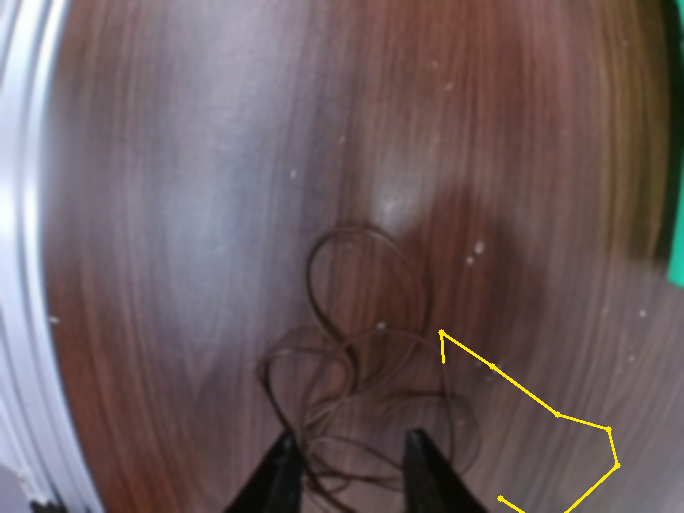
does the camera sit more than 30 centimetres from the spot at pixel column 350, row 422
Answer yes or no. no
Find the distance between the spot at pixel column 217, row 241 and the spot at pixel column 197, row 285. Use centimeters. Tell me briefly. 1.9 centimetres or so.
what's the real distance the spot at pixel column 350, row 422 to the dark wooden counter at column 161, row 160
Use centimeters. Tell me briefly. Estimated: 12.4 centimetres.
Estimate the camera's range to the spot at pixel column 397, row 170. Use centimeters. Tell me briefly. Somewhere near 11.7 centimetres.
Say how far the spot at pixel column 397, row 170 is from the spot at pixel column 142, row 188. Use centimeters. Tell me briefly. Around 9.4 centimetres.
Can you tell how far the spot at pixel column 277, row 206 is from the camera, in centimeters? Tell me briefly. Roughly 12.0 centimetres.
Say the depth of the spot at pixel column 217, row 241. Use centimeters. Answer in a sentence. I'd say 12.3 centimetres.
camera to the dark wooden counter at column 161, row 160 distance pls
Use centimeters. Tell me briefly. Looks like 11.8 centimetres.
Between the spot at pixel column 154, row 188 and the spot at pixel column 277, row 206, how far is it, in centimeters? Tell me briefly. Just about 4.9 centimetres.
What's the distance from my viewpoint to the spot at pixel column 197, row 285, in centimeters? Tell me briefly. Roughly 12.6 centimetres from the viewpoint.
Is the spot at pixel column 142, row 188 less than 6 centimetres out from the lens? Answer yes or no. no
